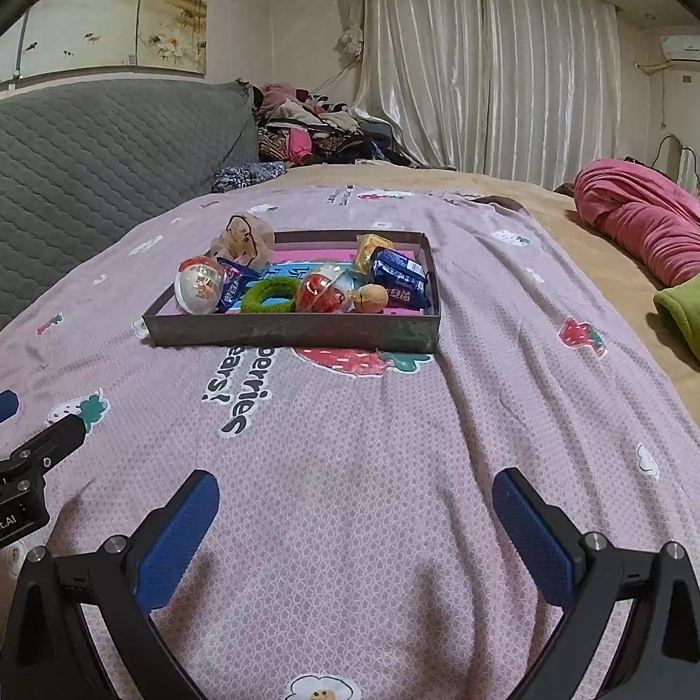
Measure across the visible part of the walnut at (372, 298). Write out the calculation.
Actual span ≈ 3.2 cm
Opposite edges: (354, 298), (387, 298)
Apparent span = 387 - 354 = 33 px
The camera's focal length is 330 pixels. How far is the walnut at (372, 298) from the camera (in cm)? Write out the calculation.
Depth = focal length * actual span / apparent span = 330 * 3.2 / 33 = 32.0 cm
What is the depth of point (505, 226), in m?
0.547
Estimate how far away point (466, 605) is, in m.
0.123
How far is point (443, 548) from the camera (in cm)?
14.7
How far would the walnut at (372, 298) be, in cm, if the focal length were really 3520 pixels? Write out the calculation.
Depth = focal length * actual span / apparent span = 3520 * 3.2 / 33 = 341.3 cm
